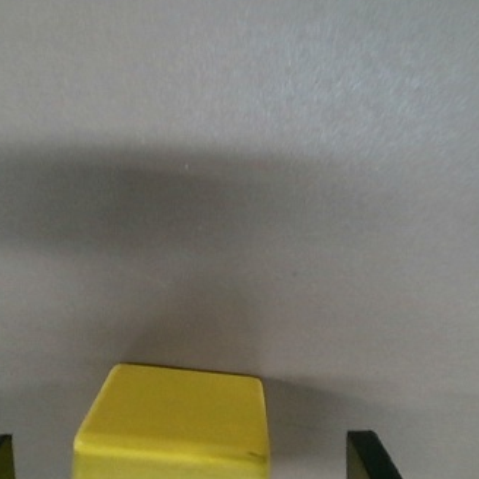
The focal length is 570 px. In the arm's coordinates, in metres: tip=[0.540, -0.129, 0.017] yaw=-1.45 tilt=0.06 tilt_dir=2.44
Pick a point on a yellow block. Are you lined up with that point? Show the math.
Yellow block: pixel (171, 469)
Where the gripper would land: (181, 443)
Offset right in the picture ≈ 0.001 m
Offset up in the picture ≈ 0.007 m, after correcting for the viewing angle (in raw pixels, the point is below the landing spot)
Picture right, in the arm's axes = (cos(yaw), sin(yaw)) = (cos(-1.45), sin(-1.45)) = (0.121, -0.993)
Picture up, in the arm's axes = (-sin(yaw), cos(yaw)) = (0.993, 0.121)
Move = offset right * picture right + offset up * picture up = 0.001 * (0.121, -0.993) + 0.007 * (0.993, 0.121) = (0.007, 0.000) m
Target = tip + move = (0.540, -0.129) + (0.007, 0.000) = (0.547, -0.129) m
Length of the move = sqrt(0.007^2 + 0.000^2) = 0.007 m
Lined up (within 0.02 m)? 0.007 < 0.02, so yes
